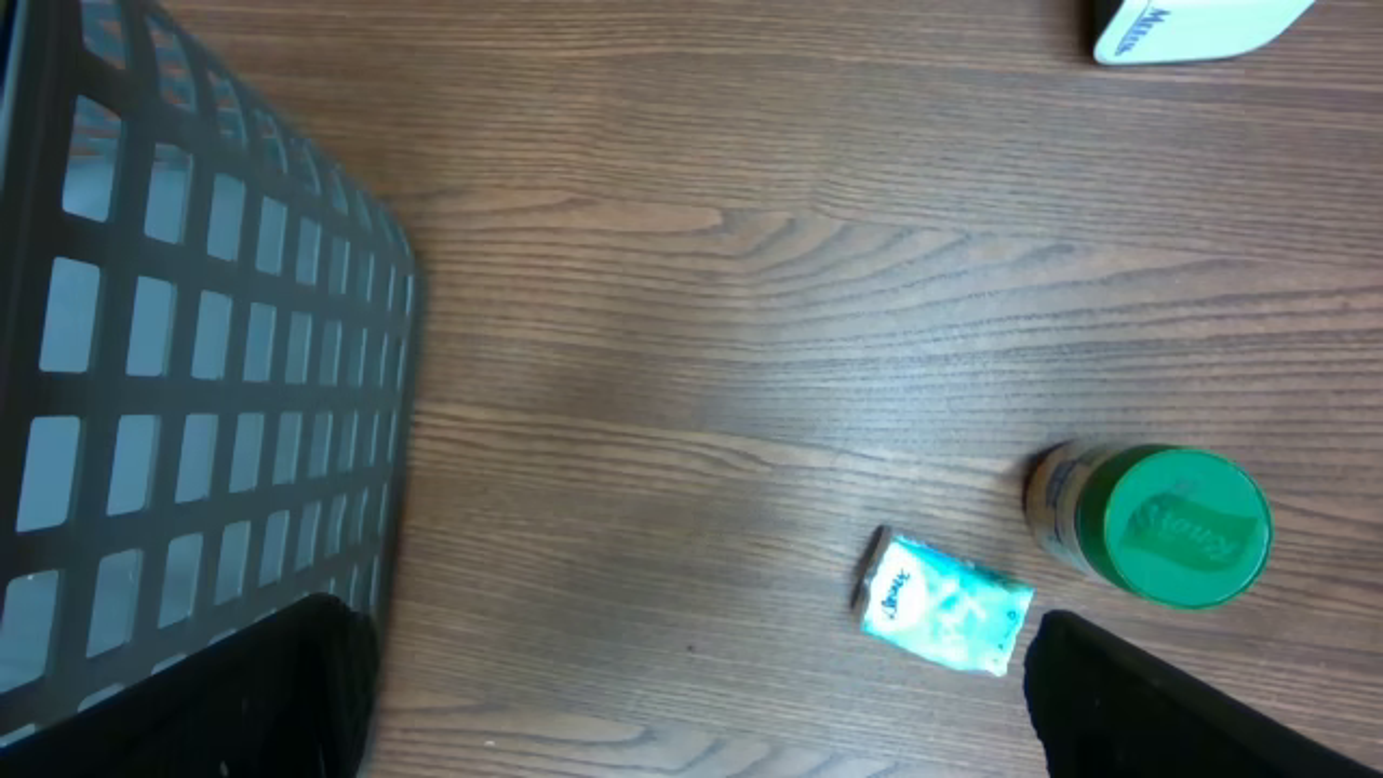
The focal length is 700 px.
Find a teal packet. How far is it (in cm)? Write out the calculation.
Position in the image: (938, 606)
Endpoints: (864, 575), (1016, 638)
Size in the image = √((1016 - 864)² + (638 - 575)²) = 165 px
Real size ≈ 7.7 cm
Distance = focal length · real size / size in the image = 700 · 7.7 / 165 = 32.7 cm
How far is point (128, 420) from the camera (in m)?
0.18
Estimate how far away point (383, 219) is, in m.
0.33
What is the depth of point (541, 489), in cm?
38.9
